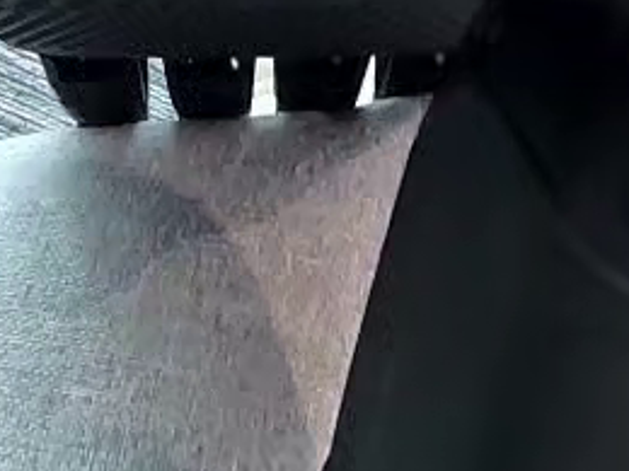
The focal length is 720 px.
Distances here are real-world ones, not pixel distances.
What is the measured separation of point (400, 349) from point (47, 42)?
0.189ft

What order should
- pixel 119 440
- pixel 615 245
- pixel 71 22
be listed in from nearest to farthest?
pixel 615 245 → pixel 71 22 → pixel 119 440

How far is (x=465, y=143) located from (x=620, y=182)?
0.049ft

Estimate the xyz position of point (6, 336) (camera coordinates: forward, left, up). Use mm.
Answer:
(118, 52, -17)

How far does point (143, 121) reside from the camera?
133 millimetres

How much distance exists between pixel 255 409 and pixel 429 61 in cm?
5.8

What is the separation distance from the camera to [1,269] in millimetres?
122

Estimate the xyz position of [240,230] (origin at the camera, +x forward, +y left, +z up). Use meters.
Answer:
(0.121, 0.013, 0.001)

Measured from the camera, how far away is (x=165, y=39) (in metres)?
0.082

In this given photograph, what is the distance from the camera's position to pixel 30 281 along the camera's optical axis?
121 mm

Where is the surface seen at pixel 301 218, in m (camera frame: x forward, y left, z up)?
(0.120, 0.002, 0.003)

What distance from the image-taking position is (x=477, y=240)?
5.8cm

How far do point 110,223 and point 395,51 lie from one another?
0.064 m

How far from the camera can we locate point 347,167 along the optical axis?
12.0 cm

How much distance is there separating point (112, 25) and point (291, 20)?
21 millimetres

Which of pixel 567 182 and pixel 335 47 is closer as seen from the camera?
pixel 567 182

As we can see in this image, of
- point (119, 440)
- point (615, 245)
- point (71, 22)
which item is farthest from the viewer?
point (119, 440)

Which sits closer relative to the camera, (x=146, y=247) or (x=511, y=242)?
(x=511, y=242)

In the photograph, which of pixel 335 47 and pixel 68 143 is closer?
pixel 335 47

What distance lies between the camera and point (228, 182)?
124 mm

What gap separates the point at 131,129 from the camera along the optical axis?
0.131 m

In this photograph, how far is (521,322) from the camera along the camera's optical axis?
53 millimetres

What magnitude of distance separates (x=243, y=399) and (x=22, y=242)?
4.8 centimetres
